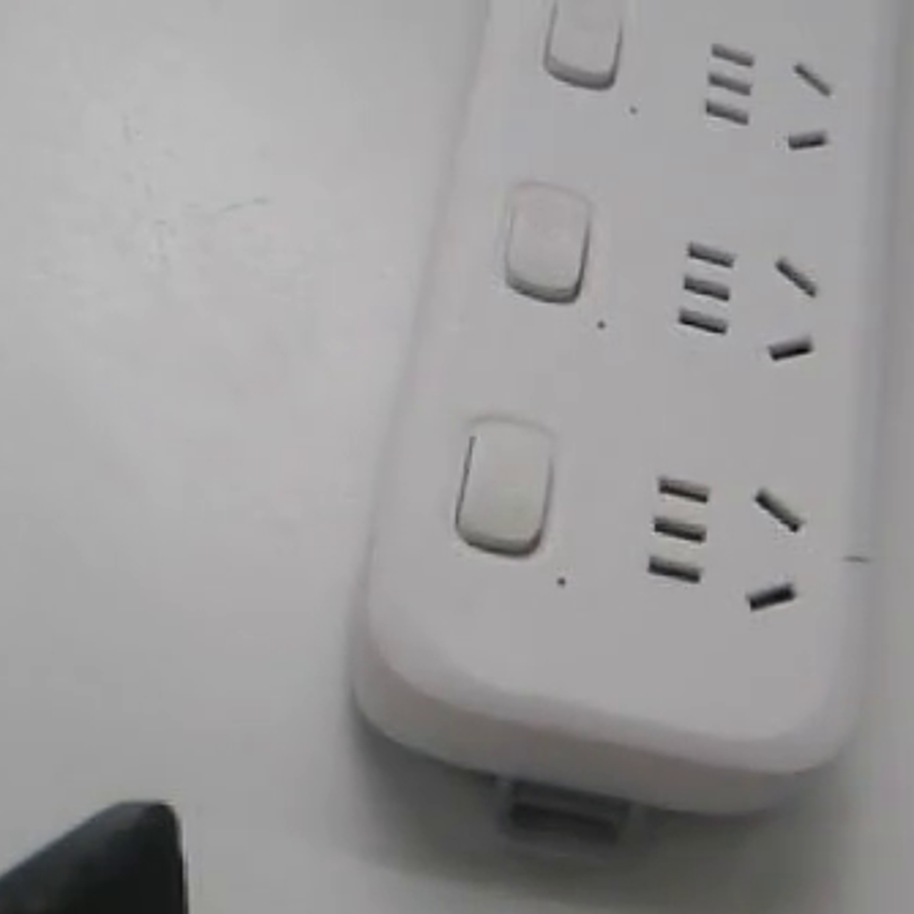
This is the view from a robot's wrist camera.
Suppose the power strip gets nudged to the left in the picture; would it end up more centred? Yes
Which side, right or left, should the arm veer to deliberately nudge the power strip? Right
